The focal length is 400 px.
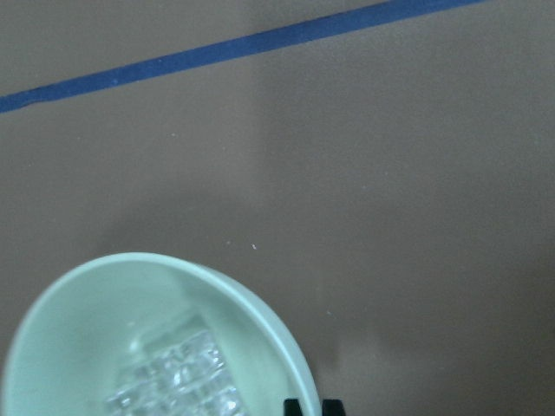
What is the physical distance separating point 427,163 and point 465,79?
4.0cm

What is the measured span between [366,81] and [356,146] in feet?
0.098

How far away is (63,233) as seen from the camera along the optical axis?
0.221m

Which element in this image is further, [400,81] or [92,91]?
[92,91]

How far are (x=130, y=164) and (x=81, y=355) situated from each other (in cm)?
9.7

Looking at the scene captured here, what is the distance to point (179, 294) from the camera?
18.9cm

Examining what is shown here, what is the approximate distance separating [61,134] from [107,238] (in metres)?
0.065

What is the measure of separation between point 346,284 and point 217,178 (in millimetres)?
81

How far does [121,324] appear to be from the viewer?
18.9 centimetres

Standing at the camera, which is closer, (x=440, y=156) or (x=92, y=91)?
(x=440, y=156)

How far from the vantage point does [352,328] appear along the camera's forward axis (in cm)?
18.4

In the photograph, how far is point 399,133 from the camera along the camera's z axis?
0.181 m

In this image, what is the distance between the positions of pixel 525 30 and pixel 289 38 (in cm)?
10.3

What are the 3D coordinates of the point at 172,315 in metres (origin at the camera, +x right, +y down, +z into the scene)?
(-0.051, 0.052, 0.191)

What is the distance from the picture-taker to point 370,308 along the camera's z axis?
0.182 metres

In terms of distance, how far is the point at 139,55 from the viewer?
0.212 meters

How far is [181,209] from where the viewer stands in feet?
0.673

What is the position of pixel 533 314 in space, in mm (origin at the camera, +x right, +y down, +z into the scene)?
(106, 45, 166)

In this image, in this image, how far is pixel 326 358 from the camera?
0.186 m

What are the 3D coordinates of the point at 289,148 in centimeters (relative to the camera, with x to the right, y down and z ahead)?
(0.5, -2.8, 19.3)
